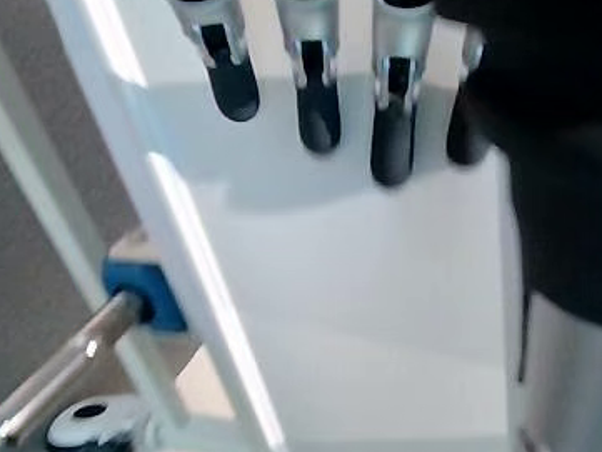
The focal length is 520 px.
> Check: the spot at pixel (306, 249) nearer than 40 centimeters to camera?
Yes
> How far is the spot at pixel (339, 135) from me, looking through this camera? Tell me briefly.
Approximately 17.2 centimeters.
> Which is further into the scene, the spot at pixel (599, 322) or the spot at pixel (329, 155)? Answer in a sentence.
The spot at pixel (329, 155) is further away.
